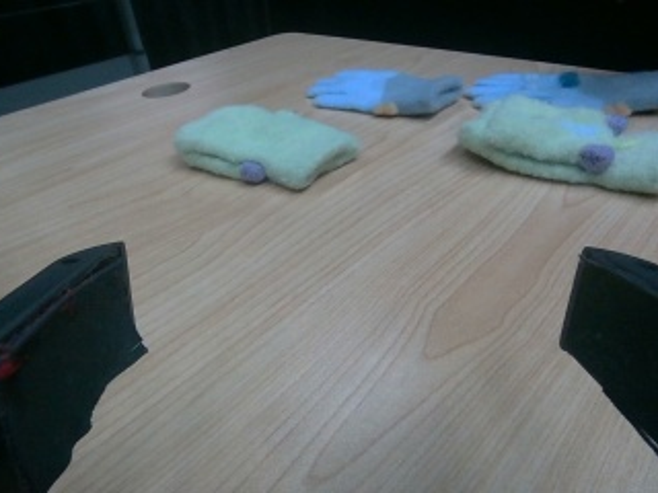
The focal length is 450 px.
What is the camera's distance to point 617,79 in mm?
335

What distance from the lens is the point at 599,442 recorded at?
0.134 m

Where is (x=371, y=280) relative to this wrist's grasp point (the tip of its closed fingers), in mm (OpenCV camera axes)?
(14, 7, 83)

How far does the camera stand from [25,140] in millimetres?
364

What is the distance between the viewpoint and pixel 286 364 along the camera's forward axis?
0.531ft

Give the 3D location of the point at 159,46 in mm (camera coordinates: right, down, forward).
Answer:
(-637, -753, 1638)

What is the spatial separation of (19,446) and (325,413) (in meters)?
0.100

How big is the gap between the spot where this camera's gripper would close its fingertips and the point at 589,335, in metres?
0.054

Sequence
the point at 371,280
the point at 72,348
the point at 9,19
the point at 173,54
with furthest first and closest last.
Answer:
the point at 173,54
the point at 9,19
the point at 371,280
the point at 72,348

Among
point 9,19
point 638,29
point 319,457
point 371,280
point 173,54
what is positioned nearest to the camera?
point 319,457

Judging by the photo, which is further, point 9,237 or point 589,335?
point 9,237

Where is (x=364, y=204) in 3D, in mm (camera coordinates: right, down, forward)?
(19, -23, 248)

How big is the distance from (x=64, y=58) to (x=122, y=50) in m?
0.204

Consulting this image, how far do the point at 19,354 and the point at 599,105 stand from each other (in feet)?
1.187

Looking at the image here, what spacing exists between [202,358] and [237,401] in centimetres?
2.5

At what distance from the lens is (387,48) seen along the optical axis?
0.523m

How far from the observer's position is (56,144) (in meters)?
0.350

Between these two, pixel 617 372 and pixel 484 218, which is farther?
pixel 484 218

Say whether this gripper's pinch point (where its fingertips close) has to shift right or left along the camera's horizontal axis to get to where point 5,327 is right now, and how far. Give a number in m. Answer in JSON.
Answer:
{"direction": "left", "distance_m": 0.049}

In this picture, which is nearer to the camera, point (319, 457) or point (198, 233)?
point (319, 457)

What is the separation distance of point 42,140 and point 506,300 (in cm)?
37.7

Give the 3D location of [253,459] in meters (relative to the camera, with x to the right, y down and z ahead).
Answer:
(-0.023, 0.064, 0.134)

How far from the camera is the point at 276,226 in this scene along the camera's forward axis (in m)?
0.234

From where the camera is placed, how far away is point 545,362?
15.8 cm

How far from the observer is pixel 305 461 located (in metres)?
0.133

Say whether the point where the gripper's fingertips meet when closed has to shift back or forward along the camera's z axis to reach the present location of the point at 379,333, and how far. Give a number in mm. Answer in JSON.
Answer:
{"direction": "forward", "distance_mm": 58}
